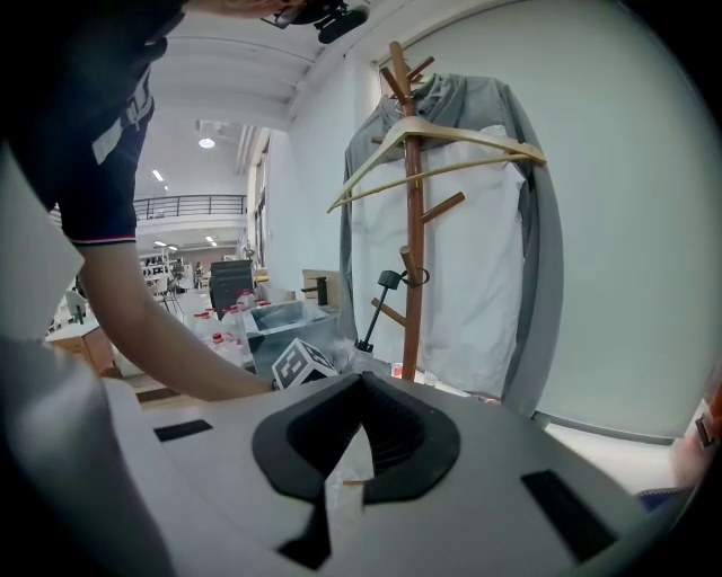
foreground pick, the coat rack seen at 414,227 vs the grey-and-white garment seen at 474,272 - The grey-and-white garment
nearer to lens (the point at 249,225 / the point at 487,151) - The point at 487,151
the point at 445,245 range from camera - 11.9 inches
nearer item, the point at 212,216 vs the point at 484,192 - The point at 484,192
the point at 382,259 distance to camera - 17.2 inches
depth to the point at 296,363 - 8.5 inches
